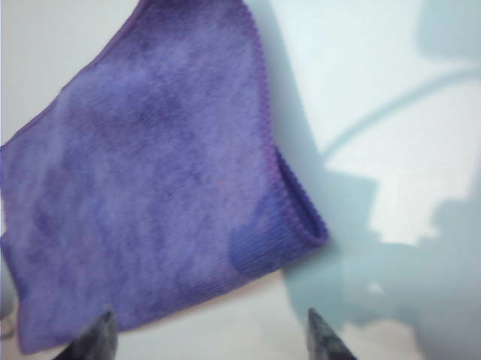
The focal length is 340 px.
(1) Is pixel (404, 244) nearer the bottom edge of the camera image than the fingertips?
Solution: no
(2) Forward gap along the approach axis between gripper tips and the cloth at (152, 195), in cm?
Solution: 9.4cm
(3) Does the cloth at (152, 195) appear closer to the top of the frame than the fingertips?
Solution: yes
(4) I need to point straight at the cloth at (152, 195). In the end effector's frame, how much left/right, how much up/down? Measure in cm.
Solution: left by 4.4cm; down by 2.5cm
